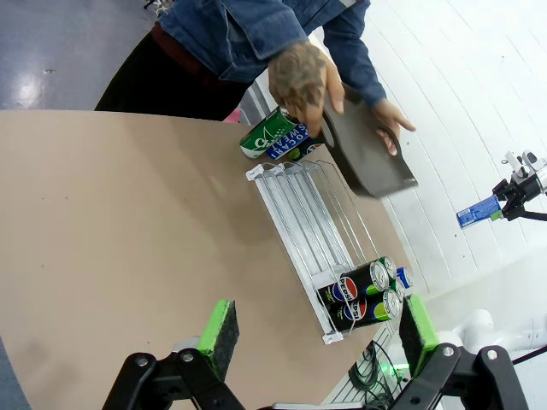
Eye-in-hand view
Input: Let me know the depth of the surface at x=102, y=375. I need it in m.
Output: About 0.276 m
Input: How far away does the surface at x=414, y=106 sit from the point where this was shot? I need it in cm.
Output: About 176.7 cm
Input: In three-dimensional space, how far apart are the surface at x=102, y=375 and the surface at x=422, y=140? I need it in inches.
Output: About 77.9 in
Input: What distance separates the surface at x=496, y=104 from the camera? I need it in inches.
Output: About 56.2 in
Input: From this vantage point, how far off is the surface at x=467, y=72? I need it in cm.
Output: About 149.8 cm
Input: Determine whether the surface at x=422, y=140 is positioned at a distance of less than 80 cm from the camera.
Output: No
